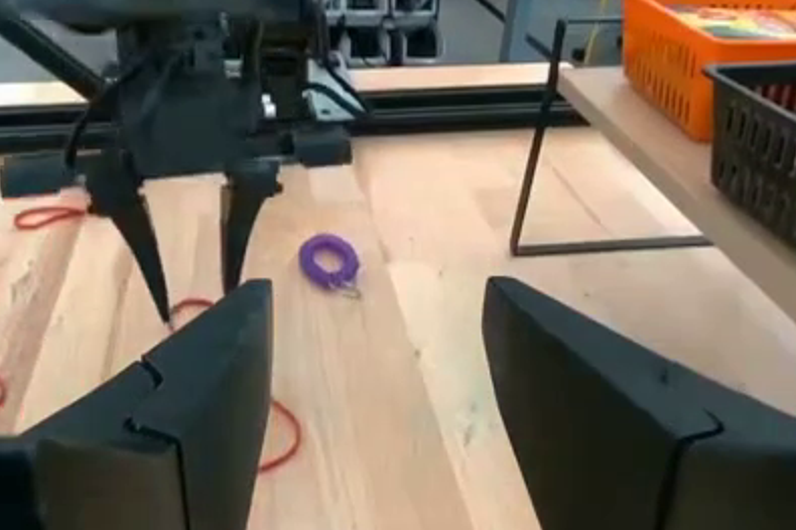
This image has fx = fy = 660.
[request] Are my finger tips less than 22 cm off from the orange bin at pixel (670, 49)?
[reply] No
